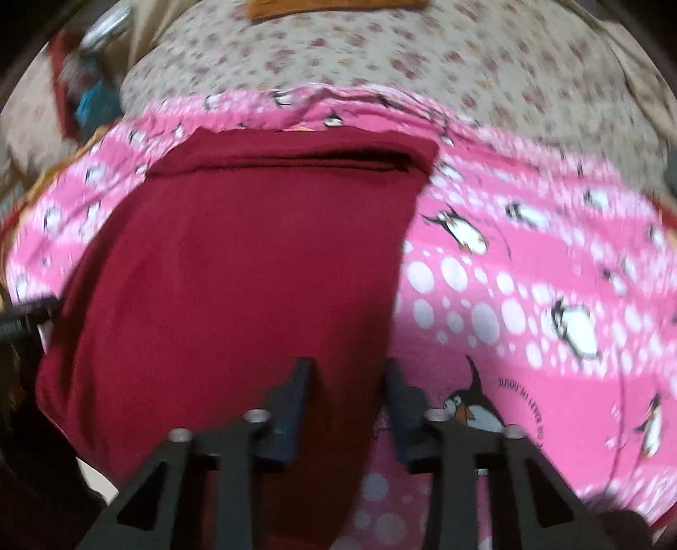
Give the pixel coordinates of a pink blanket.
(528, 275)
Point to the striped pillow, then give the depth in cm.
This image doesn't seem to have a striped pillow in it.
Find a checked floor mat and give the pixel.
I can't tell, because I don't see any checked floor mat.
